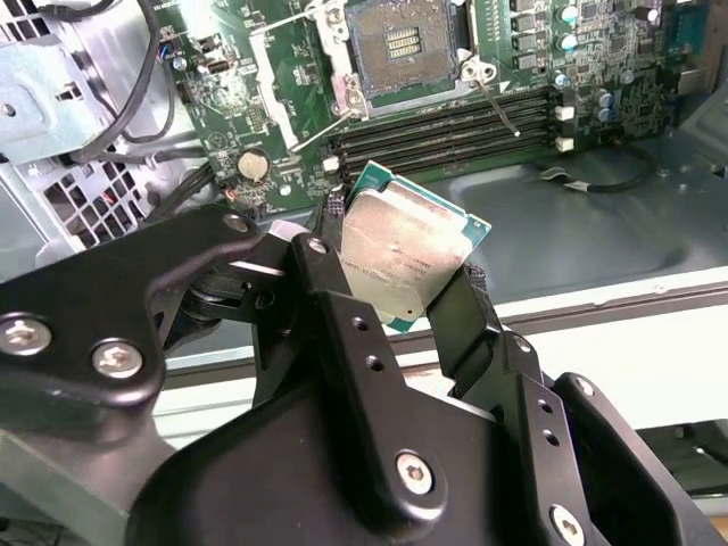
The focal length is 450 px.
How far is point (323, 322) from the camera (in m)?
0.09
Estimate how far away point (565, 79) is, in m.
0.27
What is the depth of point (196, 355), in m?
0.21
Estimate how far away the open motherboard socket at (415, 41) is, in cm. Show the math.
Actual span ≈ 5.8 cm
Endpoints: (354, 51), (453, 36)
Apparent span = √((453 - 354)² + (51 - 36)²) = 100 px
Depth = focal length × actual span / apparent span = 450 × 5.8 / 100 = 26.1 cm
